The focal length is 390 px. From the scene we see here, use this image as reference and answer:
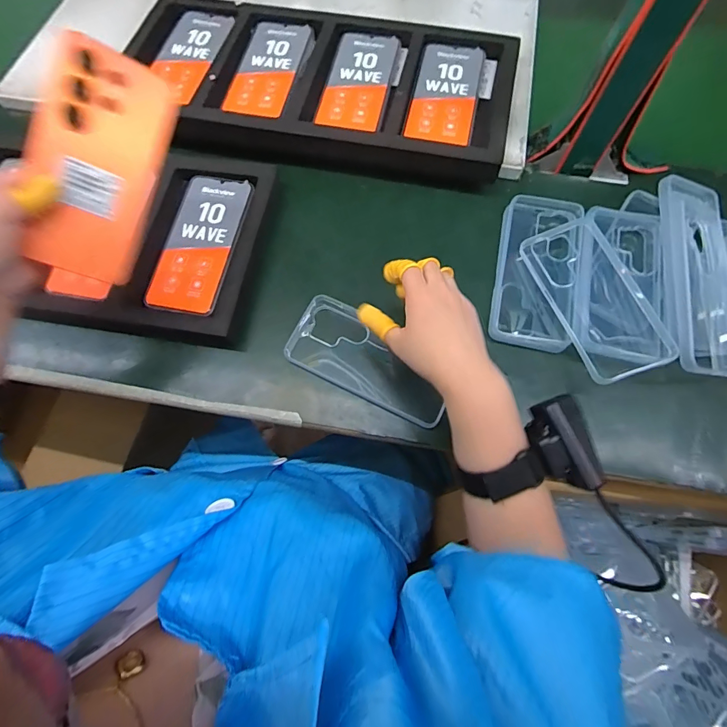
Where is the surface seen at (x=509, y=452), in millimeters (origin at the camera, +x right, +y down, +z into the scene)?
(105, 64, 285)

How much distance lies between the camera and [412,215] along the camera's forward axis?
0.469 metres

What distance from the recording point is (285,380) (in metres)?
0.411

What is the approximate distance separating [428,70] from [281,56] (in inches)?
7.40

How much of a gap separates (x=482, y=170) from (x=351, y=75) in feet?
0.702

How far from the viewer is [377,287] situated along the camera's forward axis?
0.430m

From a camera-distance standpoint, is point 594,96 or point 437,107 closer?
point 594,96

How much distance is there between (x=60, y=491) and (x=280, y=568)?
0.535ft

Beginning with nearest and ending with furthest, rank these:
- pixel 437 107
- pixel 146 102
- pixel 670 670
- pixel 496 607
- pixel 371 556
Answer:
pixel 496 607 → pixel 371 556 → pixel 146 102 → pixel 670 670 → pixel 437 107

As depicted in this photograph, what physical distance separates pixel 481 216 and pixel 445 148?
0.277ft

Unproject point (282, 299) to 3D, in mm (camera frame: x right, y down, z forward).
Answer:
(-87, -68, 422)

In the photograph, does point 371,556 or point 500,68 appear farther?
point 500,68

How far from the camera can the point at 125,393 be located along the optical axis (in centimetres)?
41.0

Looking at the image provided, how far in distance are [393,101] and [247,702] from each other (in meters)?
0.550

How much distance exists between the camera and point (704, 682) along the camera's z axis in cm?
39.0

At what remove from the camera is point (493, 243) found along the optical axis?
0.441 m

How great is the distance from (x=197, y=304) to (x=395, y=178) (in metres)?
0.277

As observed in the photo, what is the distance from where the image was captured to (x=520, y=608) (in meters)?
0.225

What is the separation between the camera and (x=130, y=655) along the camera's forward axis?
0.205m

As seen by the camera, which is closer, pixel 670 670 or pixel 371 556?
pixel 371 556

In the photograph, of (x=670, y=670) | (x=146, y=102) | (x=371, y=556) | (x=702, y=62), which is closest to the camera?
(x=371, y=556)

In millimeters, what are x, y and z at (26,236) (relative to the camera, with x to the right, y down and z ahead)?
(-260, -98, 303)

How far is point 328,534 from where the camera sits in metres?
0.265
